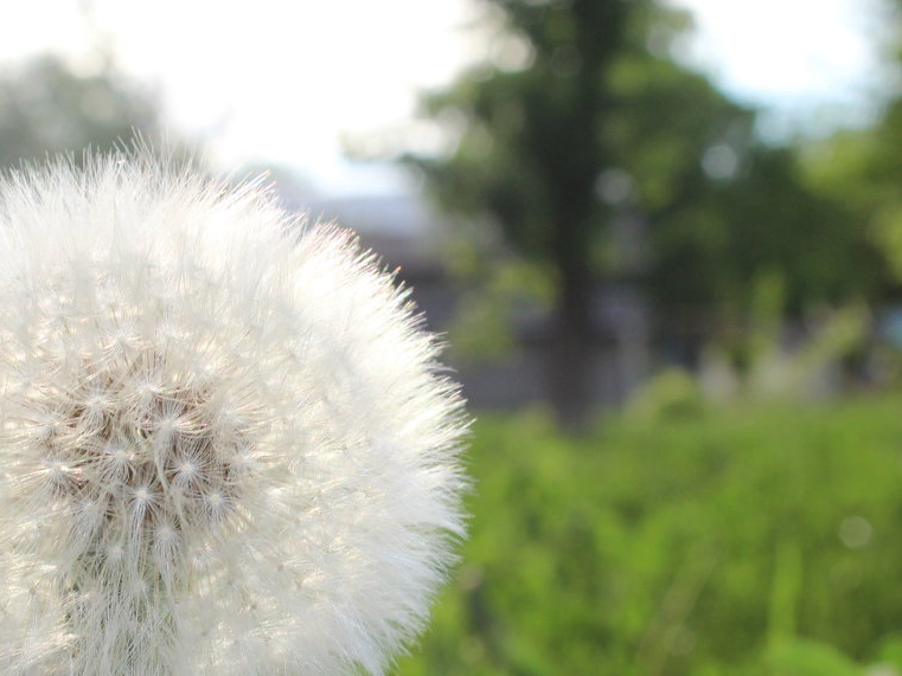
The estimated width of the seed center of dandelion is 13 mm.
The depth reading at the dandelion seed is 108 mm.
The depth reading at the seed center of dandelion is 109 mm.
